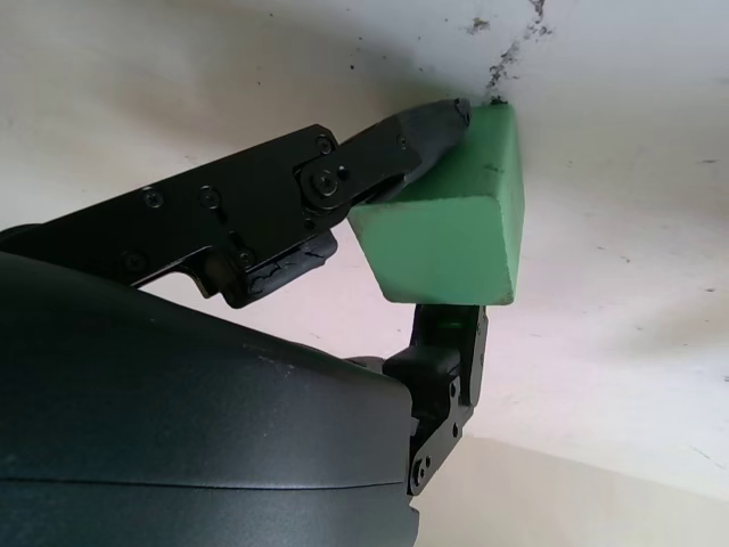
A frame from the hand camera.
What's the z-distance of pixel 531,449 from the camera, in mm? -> It's roughly 678 mm from the lens.
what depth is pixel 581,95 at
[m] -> Close to 0.141 m.
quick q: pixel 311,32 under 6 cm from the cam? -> No.
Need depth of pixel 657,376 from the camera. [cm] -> 32.9 cm or so.
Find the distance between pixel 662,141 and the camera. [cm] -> 14.9 cm.
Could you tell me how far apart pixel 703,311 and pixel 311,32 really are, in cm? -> The distance is about 23.9 cm.
